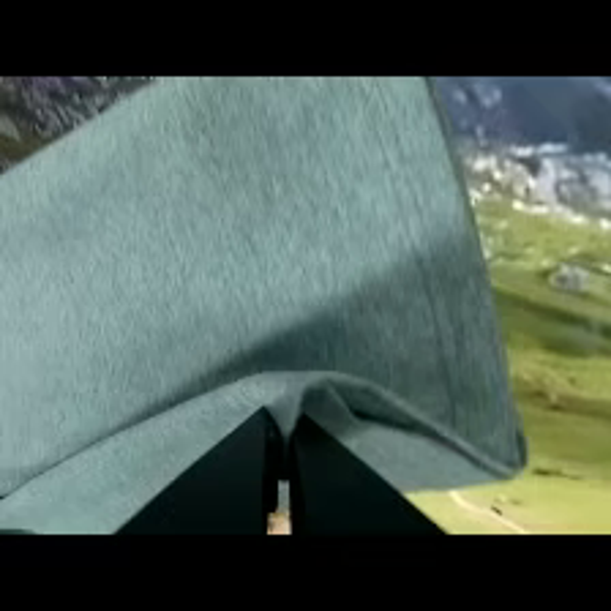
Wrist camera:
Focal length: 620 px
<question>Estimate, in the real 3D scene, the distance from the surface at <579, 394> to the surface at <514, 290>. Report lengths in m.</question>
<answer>0.048 metres</answer>
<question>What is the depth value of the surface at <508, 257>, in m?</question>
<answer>0.246 metres</answer>
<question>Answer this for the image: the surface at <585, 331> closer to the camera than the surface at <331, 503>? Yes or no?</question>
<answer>No</answer>
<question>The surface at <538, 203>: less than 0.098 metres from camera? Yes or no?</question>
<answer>No</answer>
